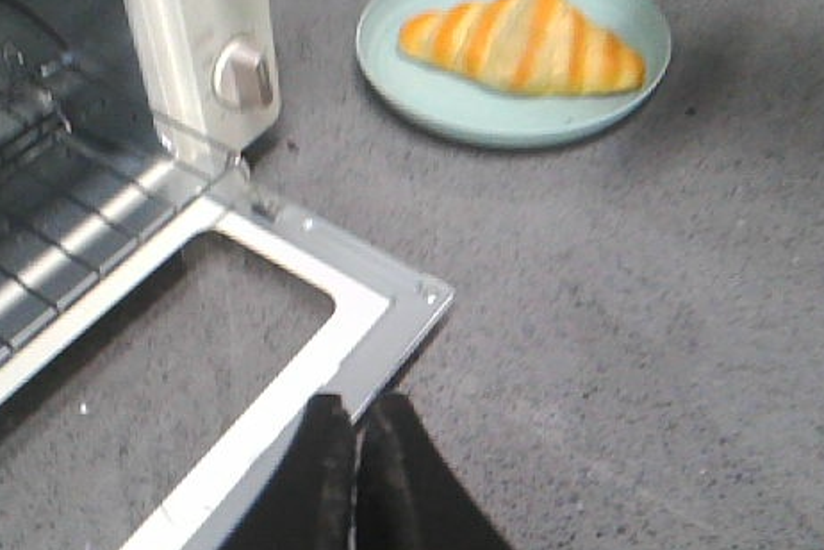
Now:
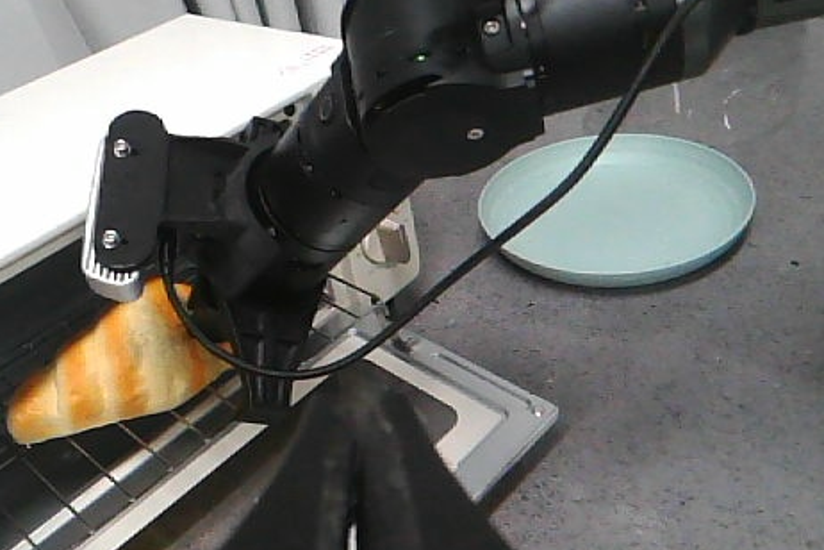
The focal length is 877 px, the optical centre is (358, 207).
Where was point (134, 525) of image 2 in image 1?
out of view
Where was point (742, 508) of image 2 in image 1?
[650, 400]
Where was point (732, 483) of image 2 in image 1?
[637, 370]
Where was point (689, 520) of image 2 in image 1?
[593, 416]
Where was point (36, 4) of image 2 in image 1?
out of view
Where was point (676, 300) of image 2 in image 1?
[569, 154]
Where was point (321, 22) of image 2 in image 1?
out of view
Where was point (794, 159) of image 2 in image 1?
out of view
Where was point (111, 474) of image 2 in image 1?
out of view
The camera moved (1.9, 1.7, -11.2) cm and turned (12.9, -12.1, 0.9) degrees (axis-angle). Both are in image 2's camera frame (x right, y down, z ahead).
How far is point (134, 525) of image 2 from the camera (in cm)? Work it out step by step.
Same point in image 1: out of view, so can't triangulate
Estimated depth: about 45.9 cm
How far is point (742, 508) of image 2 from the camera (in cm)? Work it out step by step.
Same point in image 1: (650, 400)
Lens distortion: small
Without the rotation = (650, 400) rotated by (-12.9, 12.1, -0.9) degrees = (918, 650)
Parallax in x = 918 - 742 = 176 px
Pixels from centre = 918 - 358 = 560 px
Depth = (focal length * move right - pixels from centre * move ahead) / parallax = (877 * 1.9 - 560 * (-11.2)) / 176 = (1666.3 - (-6272)) / 176 = 7938.3 / 176 = 45.1 cm
